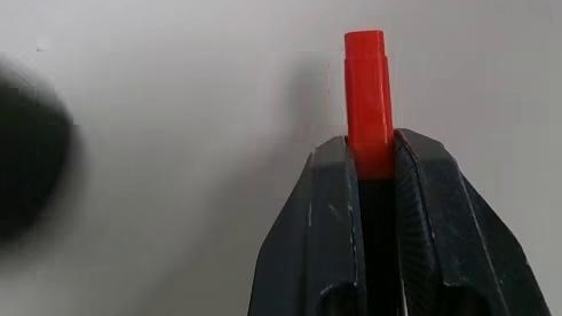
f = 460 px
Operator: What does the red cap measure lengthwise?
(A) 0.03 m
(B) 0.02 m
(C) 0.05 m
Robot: A
